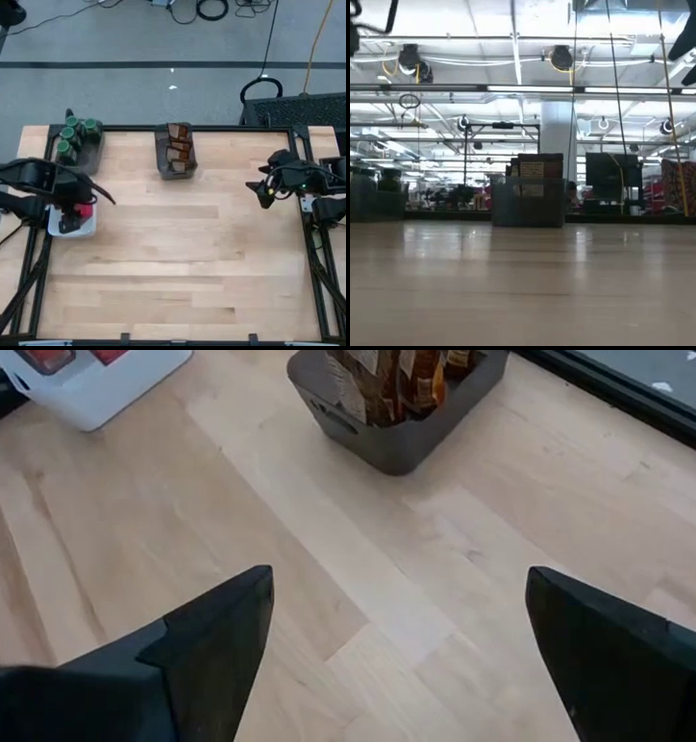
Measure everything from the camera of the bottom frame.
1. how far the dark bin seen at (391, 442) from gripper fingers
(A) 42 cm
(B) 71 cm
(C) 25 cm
(C) 25 cm
